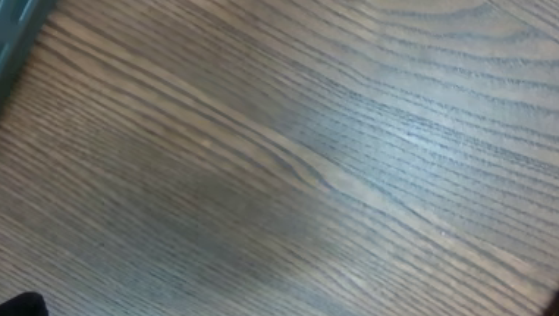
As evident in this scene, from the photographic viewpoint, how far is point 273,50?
10.56 inches

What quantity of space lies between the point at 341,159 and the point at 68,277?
0.170 meters

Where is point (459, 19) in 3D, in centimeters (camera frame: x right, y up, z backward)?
(10.3, 7.9, -26.7)

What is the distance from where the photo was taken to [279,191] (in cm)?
27.4

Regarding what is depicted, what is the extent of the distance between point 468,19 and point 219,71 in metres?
0.145

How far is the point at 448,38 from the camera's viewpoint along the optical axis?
10.54 inches

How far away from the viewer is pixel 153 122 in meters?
0.271

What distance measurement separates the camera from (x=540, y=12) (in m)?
0.267

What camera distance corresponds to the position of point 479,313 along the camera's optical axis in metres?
0.279

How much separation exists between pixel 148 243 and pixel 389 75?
167 mm

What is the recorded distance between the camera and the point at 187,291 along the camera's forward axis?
27.8 centimetres

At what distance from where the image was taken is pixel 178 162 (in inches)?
10.72

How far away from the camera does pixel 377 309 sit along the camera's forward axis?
279 millimetres

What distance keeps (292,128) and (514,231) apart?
144 mm

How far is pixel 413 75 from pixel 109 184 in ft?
0.602

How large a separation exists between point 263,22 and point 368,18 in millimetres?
60

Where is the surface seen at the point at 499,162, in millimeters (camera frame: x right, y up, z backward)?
(128, -3, -273)

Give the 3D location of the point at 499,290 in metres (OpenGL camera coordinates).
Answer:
(0.130, -0.078, -0.278)
